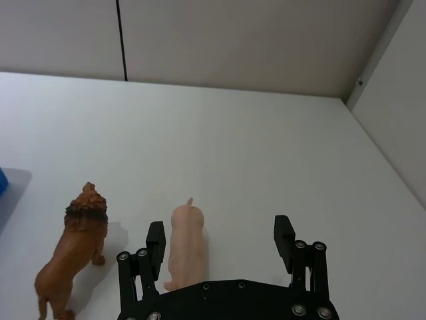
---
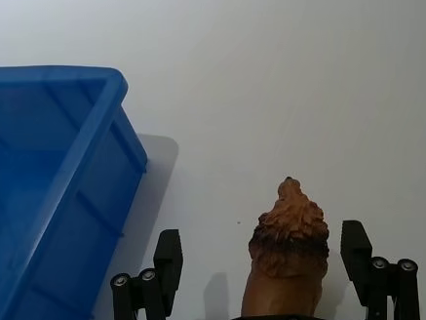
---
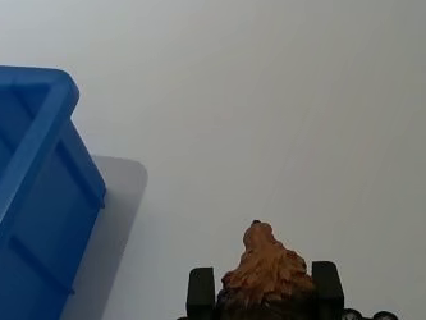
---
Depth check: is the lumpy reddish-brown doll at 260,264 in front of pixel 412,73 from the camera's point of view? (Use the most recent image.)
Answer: yes
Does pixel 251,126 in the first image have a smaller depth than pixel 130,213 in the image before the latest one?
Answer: no
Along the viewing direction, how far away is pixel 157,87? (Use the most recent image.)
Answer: 313 mm
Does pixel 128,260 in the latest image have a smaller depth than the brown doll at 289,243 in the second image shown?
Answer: no
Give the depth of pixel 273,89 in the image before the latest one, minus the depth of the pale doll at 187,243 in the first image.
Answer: 75 mm
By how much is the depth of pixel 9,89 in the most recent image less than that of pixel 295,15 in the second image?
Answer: 111 mm
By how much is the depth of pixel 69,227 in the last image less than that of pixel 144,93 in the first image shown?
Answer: 211 mm
